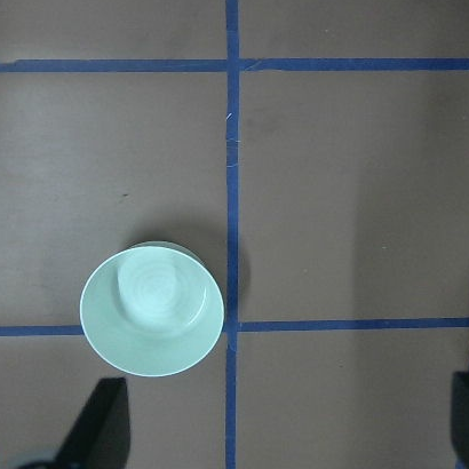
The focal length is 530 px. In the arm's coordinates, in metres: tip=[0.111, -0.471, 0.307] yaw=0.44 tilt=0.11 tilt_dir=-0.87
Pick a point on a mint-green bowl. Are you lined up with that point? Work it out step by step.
Mint-green bowl: at (151, 308)
Going straight down, the gripper lands at: (251, 189)
Gap right in the picture ≈ -0.093 m
Gap up in the picture ≈ -0.111 m
Picture right, in the arm's axes = (cos(yaw), sin(yaw)) = (cos(0.44), sin(0.44)) = (0.905, 0.426)
Picture up, in the arm's axes = (-sin(yaw), cos(yaw)) = (-0.426, 0.905)
Move = gap right × picture right + gap up × picture up = -0.093 × (0.905, 0.426) + (-0.111) × (-0.426, 0.905) = (-0.037, -0.140) m
New position = tip + move = (0.111, -0.471) + (-0.037, -0.140) = (0.074, -0.611) m
Length of the move = √((-0.037)² + (-0.140)²) = 0.145 m
Lined up (within 0.02 m)? 0.145 ≥ 0.02, so no
